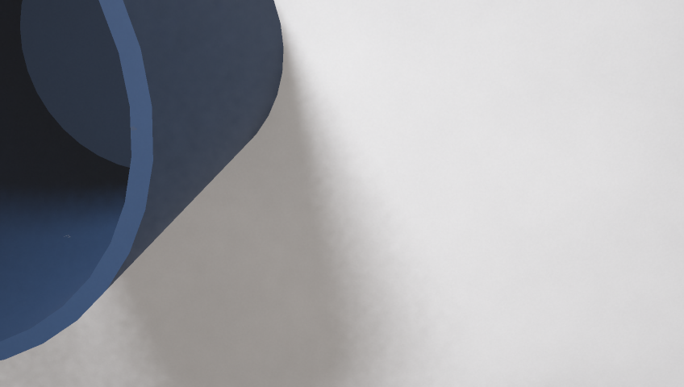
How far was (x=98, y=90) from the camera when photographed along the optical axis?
0.181 meters

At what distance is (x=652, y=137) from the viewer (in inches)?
7.02

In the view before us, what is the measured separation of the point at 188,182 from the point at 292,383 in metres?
0.136

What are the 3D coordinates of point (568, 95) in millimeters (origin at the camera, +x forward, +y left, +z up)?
(176, -70, 30)

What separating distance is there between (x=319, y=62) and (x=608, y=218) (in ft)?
0.352

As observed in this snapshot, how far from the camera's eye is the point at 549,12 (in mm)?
169

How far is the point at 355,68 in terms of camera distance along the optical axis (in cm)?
17.8

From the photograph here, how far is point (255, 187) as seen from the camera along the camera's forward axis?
7.56 inches

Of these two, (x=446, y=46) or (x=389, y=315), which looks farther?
(x=389, y=315)

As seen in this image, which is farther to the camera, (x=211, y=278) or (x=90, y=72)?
(x=211, y=278)

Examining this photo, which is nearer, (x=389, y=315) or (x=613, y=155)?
(x=613, y=155)

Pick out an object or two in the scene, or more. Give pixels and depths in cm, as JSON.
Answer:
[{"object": "mug", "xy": [83, 137], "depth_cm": 18.6}]

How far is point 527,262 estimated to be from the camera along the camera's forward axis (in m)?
0.194

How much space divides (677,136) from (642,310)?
0.201 feet

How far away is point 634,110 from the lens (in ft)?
0.578

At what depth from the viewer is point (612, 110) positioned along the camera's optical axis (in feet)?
0.580

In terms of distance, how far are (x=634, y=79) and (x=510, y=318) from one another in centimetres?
8.9

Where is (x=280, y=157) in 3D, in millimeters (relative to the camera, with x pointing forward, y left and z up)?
(188, 20, 12)
